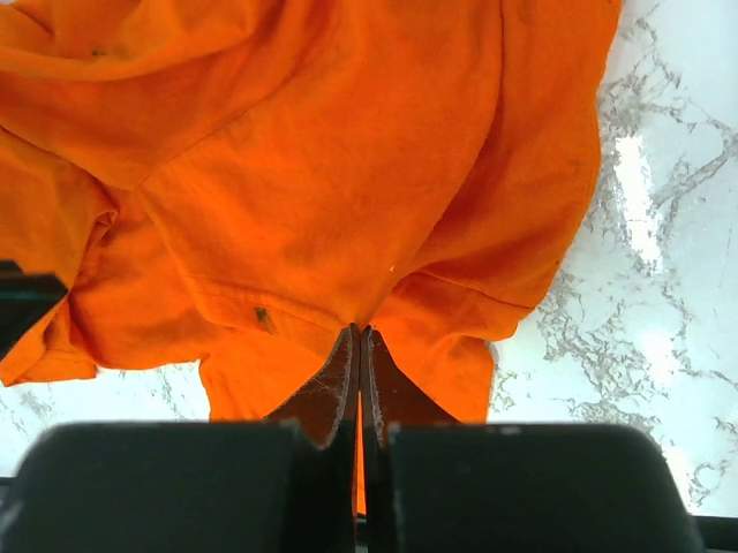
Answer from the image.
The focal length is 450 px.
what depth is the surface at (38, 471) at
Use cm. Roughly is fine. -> 3 cm
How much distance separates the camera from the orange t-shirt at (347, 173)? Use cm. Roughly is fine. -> 20 cm
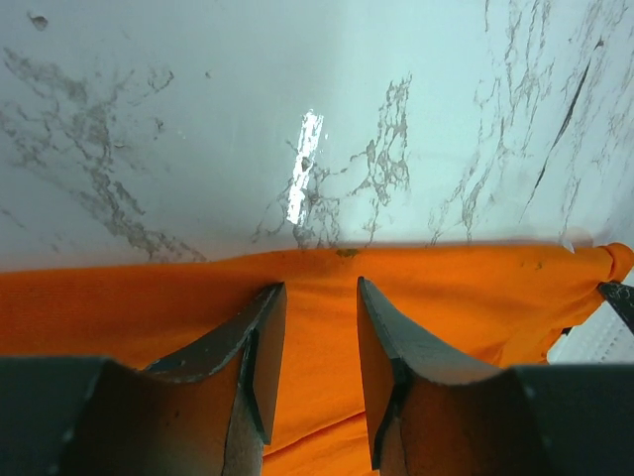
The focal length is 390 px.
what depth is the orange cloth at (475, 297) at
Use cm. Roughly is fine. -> 26 cm
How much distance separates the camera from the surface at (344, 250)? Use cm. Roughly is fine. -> 17 cm
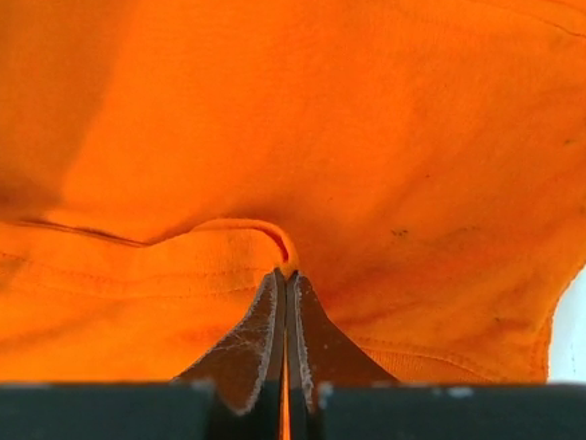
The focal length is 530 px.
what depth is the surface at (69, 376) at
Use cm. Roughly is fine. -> 18 cm
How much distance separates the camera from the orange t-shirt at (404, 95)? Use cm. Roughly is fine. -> 16 cm
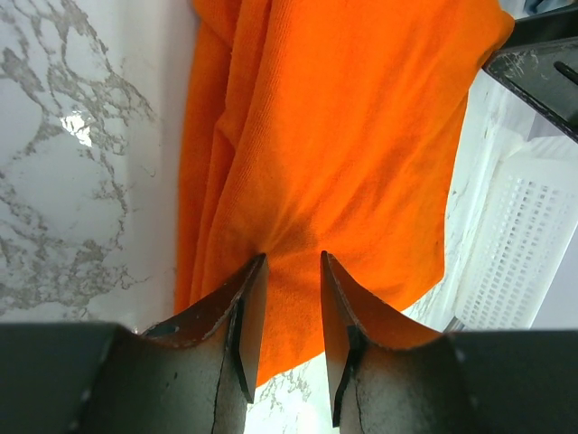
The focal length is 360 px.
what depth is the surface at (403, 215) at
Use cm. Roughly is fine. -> 22 cm
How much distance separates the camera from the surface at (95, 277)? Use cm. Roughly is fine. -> 11 cm
